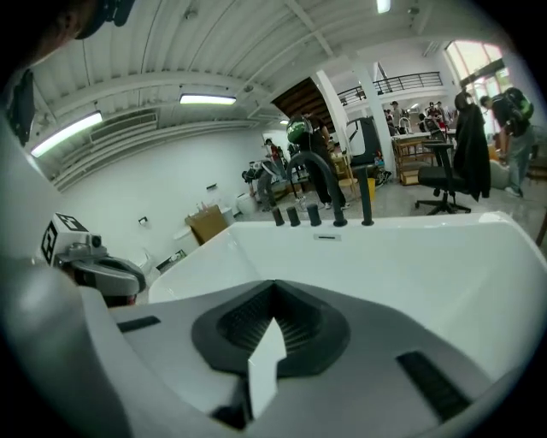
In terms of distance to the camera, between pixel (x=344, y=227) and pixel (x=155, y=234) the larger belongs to pixel (x=155, y=234).
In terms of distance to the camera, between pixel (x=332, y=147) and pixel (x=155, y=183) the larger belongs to pixel (x=332, y=147).
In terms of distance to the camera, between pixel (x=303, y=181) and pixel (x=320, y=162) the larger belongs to pixel (x=303, y=181).
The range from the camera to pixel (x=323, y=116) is 10.1 ft.
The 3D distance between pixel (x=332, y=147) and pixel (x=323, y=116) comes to 4.0 ft.
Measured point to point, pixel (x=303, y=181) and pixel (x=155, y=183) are 10.6 ft apart.
